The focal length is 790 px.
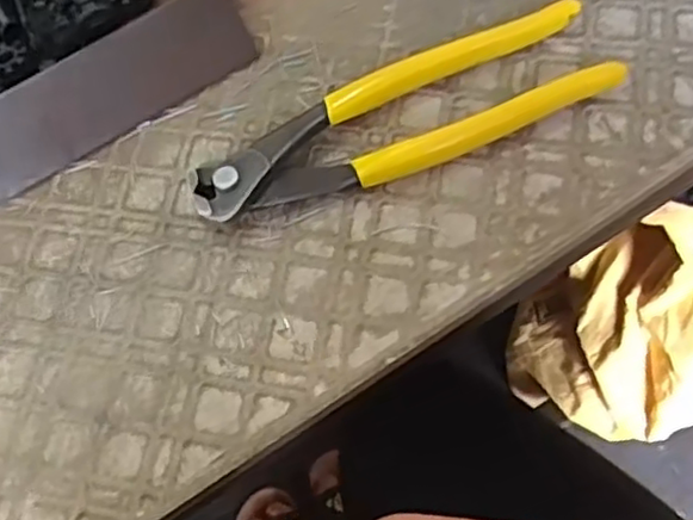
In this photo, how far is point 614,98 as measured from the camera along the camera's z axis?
31.0cm

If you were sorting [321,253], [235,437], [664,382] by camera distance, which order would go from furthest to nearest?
[664,382]
[321,253]
[235,437]

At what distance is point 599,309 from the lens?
838 mm

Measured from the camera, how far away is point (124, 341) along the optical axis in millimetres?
288

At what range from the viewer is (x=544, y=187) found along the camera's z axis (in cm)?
29.6

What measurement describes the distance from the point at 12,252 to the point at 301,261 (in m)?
0.116

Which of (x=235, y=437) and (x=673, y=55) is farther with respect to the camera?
(x=673, y=55)

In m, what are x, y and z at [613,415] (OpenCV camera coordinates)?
(0.294, 0.172, 0.869)

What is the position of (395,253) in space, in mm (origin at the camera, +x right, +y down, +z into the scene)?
(18, -2, 291)

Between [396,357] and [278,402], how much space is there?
4.4 centimetres

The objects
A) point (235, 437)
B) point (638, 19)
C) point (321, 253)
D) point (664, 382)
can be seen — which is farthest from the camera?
point (664, 382)

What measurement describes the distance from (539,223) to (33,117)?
0.200 meters

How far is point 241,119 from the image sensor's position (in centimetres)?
32.6

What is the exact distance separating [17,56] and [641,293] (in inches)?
25.40

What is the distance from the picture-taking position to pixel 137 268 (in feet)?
0.985

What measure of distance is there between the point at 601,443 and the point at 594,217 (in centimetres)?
68.2

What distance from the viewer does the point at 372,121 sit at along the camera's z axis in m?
0.318

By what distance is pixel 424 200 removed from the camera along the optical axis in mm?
300

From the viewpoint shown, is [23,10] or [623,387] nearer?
[23,10]

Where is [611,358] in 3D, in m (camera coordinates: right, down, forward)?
(0.280, 0.104, 0.837)

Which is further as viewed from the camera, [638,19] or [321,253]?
[638,19]

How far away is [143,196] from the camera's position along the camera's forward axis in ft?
1.034

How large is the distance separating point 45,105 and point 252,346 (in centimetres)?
12.9
